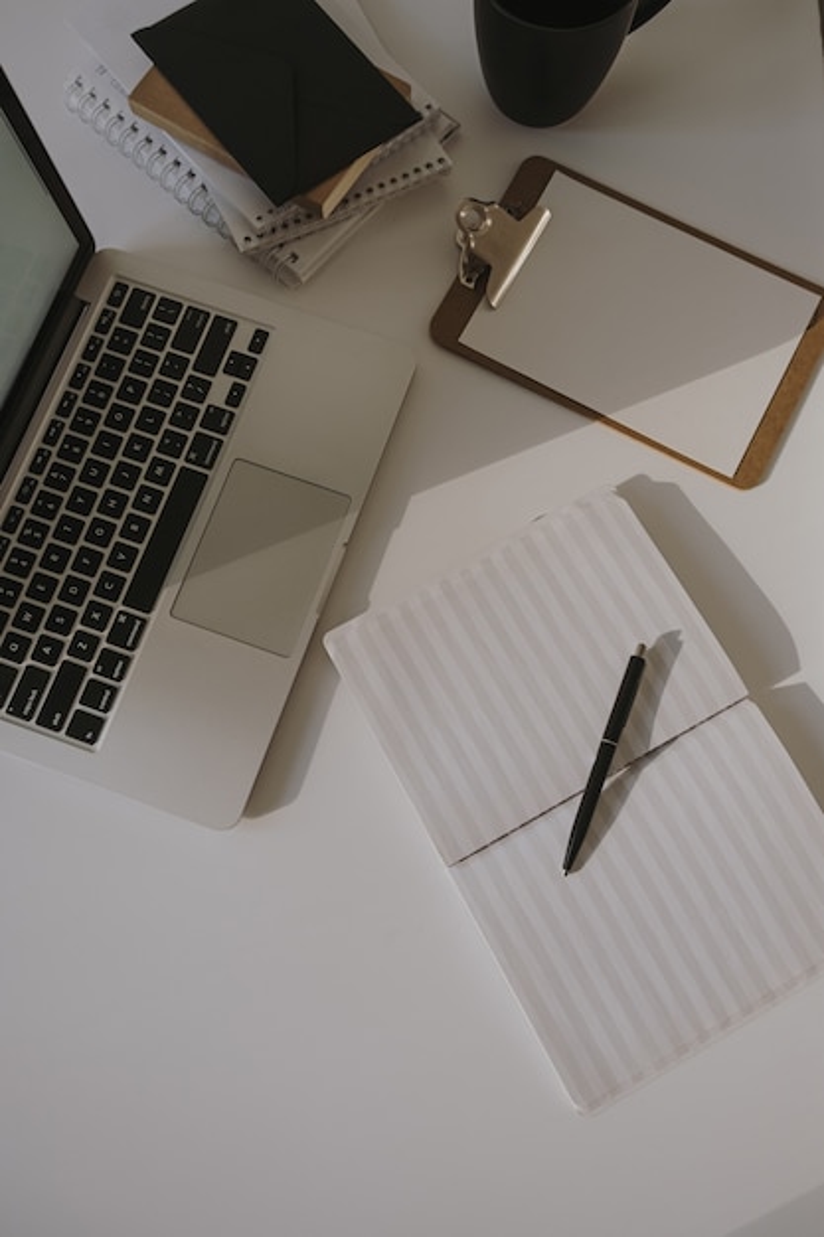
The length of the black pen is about 0.142 m.
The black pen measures 0.008 m across.
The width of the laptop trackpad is 0.106 m.
